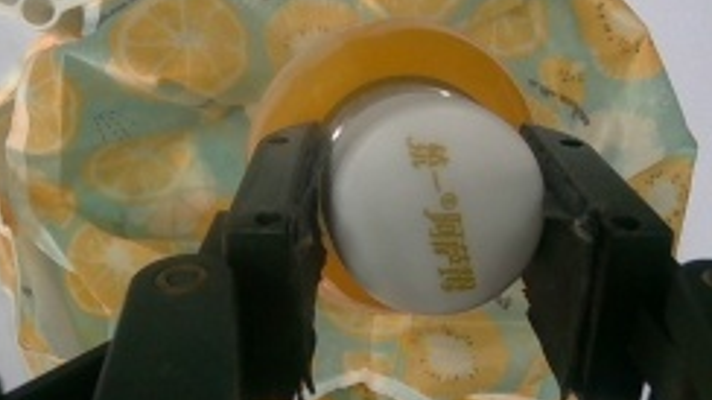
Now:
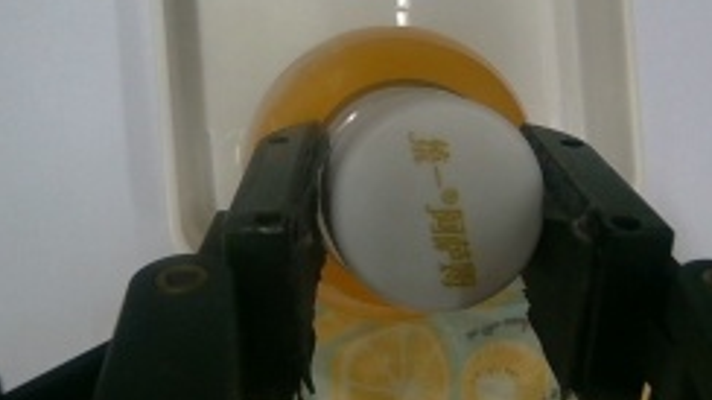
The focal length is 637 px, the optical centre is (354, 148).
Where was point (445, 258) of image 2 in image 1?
moved
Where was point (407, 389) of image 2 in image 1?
[189, 40]
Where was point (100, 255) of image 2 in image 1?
out of view
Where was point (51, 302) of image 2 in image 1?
out of view
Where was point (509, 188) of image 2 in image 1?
moved
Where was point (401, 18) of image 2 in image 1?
out of view
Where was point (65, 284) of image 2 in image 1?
out of view
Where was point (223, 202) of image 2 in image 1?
out of view
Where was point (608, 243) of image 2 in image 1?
on the gripper
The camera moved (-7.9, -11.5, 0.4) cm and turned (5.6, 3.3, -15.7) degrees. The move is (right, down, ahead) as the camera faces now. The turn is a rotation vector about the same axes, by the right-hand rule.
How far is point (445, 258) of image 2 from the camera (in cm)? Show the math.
In image 1: it moved, so can't triangulate
Estimated depth ≈ 8.9 cm
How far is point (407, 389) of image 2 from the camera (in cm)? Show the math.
In image 1: (189, 40)
Lens distortion: small
Without the rotation = (189, 40) rotated by (-5.6, -3.3, 15.7) degrees = (180, 56)
Disparity in y = 56 − 389 = -333 px
Pixels from centre = 56 − 148 = -92 px
Depth = (focal length × move down − pixels from centre × move ahead) / disparity = (637 × (-11.5) − (-92) × 0.4) / (-333) = (-7325.5 − (-36.8)) / (-333) = -7288.7 / (-333) = 21.9 cm
